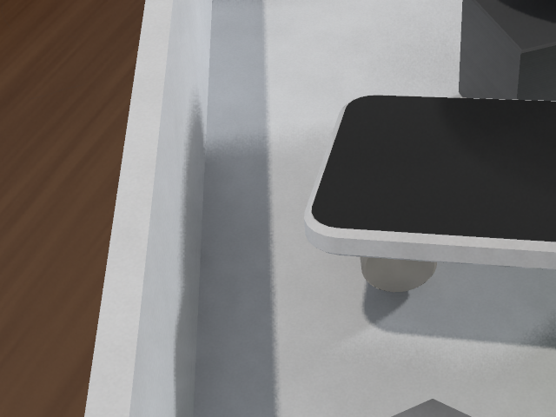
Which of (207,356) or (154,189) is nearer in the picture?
(154,189)

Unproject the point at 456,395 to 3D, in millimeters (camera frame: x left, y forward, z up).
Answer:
(-48, 272, -50)

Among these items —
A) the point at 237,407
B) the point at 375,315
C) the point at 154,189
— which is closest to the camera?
the point at 154,189

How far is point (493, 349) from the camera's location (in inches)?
11.15

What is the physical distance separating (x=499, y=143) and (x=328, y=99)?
0.116 meters

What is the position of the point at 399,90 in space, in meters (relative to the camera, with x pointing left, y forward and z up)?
(-0.046, 0.383, 0.044)

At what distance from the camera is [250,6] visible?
440mm

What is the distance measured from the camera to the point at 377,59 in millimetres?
400

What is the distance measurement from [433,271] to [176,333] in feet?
0.275

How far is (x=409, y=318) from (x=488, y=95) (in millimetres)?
97

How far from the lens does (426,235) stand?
0.245m

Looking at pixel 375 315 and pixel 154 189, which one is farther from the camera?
pixel 375 315

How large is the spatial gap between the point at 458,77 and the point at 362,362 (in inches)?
5.73

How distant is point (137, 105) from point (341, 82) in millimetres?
144

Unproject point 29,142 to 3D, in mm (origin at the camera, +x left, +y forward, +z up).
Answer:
(94, 381, 25)

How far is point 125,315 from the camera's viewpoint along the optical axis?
0.204m

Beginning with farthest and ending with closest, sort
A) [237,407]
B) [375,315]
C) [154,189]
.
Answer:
[375,315]
[237,407]
[154,189]

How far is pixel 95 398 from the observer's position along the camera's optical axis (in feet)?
0.620

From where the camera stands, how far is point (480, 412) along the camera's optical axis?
268 mm

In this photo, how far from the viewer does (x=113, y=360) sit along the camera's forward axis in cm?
19.6

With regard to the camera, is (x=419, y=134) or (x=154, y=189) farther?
(x=419, y=134)

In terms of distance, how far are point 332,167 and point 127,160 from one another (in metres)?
0.059

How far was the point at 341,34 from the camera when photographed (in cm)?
41.7
